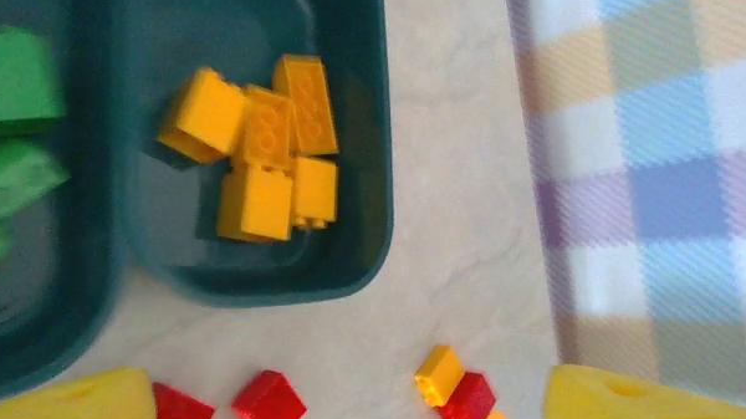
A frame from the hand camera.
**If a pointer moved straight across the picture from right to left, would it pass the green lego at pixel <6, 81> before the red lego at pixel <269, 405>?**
No

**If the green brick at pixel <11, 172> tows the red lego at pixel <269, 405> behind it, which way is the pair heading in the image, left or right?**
Left

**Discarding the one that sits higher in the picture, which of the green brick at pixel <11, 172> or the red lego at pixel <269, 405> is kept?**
The red lego

